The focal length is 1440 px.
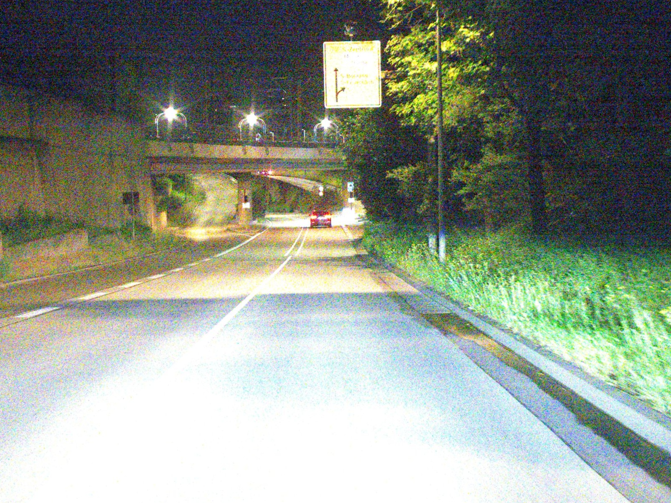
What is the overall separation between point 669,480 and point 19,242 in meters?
39.5

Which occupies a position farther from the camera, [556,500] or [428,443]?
[428,443]

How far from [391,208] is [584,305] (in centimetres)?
4701

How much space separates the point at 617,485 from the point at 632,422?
7.20 feet

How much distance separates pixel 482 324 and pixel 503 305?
3.44ft

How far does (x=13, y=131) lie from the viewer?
53.7 m

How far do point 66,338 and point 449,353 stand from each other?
5.38m

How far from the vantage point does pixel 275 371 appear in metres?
15.1

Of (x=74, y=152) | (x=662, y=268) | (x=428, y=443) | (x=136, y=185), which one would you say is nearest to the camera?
(x=428, y=443)

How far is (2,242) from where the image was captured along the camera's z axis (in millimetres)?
41850

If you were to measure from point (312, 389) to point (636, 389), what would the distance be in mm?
3125

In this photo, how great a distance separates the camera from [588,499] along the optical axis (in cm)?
812

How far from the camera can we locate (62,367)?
15445mm

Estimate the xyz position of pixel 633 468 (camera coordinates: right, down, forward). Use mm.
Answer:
(1889, 1367, 9130)

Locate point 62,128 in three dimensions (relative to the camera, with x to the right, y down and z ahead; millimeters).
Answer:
(-11668, -5200, 61483)

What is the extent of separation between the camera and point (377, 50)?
4466 cm

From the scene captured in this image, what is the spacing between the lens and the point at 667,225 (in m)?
23.3

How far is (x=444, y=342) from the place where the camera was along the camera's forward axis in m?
19.0

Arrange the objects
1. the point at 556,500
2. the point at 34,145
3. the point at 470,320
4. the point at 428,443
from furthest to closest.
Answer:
the point at 34,145, the point at 470,320, the point at 428,443, the point at 556,500

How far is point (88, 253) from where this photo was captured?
55.8m

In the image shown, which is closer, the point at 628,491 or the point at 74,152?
the point at 628,491

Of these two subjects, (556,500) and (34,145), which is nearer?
(556,500)

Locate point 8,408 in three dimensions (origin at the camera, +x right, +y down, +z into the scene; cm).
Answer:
(-271, 129, 1195)
